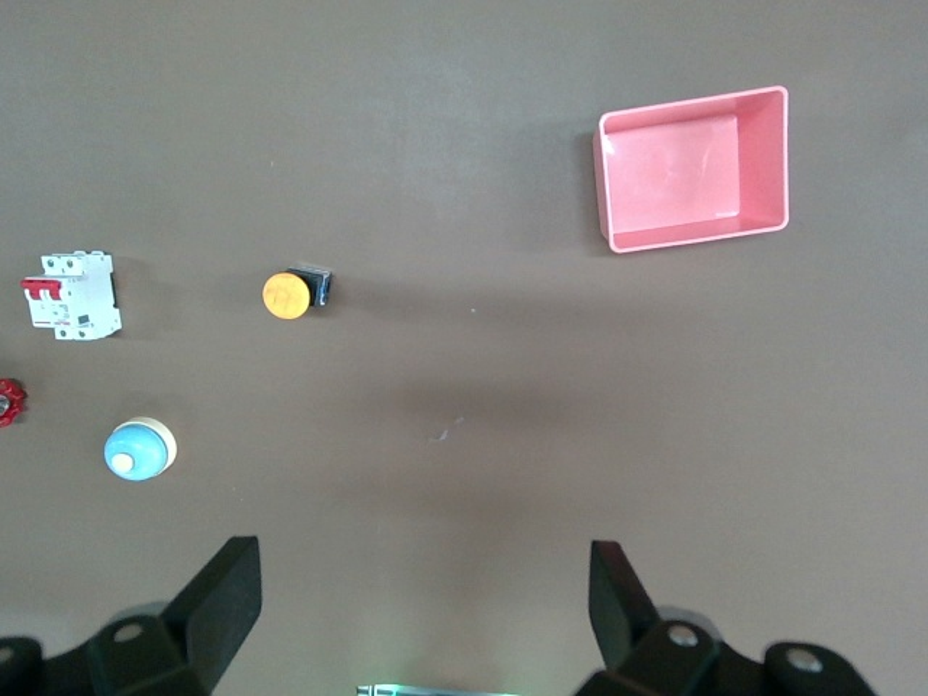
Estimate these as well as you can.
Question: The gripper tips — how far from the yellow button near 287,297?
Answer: 13.5 in, roughly.

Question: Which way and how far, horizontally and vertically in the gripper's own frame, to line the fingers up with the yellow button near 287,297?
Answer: Shift 5.3 in to the left and 2.7 in up.

